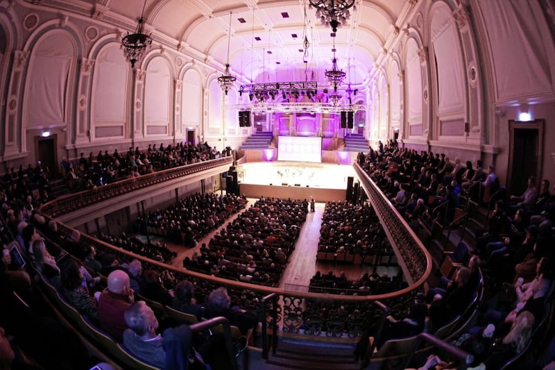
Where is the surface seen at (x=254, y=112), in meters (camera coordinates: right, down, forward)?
(-2.21, -6.87, 27.67)

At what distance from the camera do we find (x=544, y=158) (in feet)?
19.2

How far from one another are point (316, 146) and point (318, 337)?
22.2 meters

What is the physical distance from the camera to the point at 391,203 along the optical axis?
780cm

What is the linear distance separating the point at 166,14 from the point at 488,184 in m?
15.0

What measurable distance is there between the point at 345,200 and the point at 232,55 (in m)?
13.6

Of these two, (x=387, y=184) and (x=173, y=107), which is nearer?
(x=387, y=184)

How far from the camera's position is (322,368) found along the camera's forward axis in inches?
113

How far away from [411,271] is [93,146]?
43.0ft

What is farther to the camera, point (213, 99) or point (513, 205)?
point (213, 99)

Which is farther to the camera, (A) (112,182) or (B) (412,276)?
(A) (112,182)

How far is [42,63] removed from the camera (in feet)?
33.4

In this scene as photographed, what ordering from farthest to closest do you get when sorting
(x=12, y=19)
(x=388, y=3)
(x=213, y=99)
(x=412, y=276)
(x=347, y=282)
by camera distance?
1. (x=213, y=99)
2. (x=388, y=3)
3. (x=12, y=19)
4. (x=347, y=282)
5. (x=412, y=276)

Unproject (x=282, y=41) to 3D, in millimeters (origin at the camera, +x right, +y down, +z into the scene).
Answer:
(343, -9430, 19188)

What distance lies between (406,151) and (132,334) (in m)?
12.1

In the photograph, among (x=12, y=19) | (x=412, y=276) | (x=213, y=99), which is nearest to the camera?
(x=412, y=276)

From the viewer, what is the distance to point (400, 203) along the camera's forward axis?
319 inches

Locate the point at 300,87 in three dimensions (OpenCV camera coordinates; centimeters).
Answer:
(147, -618, 1838)

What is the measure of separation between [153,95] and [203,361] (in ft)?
52.9

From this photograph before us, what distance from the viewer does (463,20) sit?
24.7 ft

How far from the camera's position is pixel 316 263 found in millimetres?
10336

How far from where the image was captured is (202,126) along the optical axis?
2072 cm

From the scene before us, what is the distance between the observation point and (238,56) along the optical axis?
22641 mm
